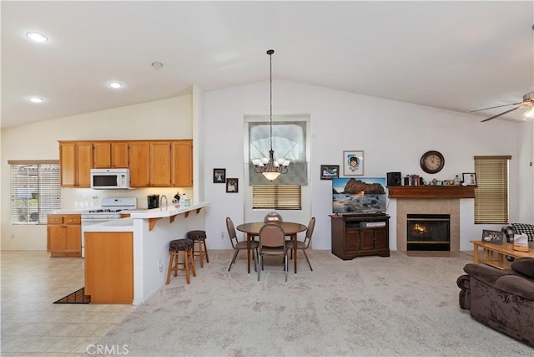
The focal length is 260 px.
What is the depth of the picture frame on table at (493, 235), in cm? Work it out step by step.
Edges: (481, 235), (503, 238)
Physical size: about 33.7 cm
Apparent size = sqrt((503 - 481)^2 + (238 - 235)^2) = 22 px
Depth = focal length * physical size / apparent size = 260 * 33.7 / 22 = 398.3 cm
